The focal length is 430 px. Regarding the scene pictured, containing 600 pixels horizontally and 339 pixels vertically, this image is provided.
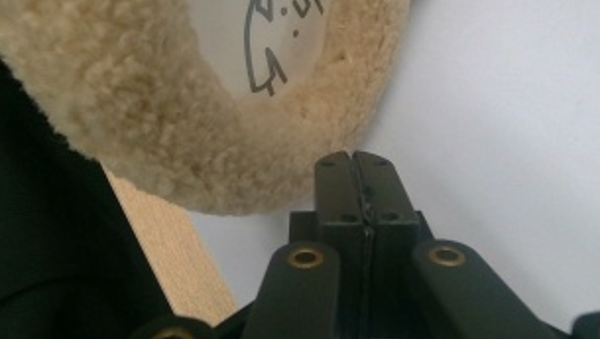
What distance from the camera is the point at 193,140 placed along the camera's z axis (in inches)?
3.15

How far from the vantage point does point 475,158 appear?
147 millimetres

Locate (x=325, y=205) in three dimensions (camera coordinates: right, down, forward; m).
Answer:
(0.005, 0.007, 0.084)

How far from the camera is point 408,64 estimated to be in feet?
0.543

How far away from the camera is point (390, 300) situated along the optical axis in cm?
7.9

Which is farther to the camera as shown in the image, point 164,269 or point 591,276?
point 164,269

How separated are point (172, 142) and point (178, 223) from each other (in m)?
0.095

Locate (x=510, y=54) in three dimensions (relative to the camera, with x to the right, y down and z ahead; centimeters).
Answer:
(8.2, -4.5, 16.3)

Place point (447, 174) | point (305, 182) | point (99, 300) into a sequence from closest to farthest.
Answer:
point (305, 182) → point (447, 174) → point (99, 300)

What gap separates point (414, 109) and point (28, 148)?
19.4 centimetres

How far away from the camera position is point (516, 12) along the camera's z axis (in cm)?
17.0

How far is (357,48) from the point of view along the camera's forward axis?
0.490ft

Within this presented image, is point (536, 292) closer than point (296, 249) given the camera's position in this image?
No

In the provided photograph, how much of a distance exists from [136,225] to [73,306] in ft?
0.164

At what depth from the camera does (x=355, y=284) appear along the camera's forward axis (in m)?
0.079

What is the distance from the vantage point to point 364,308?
0.262ft

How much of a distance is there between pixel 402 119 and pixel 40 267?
165mm
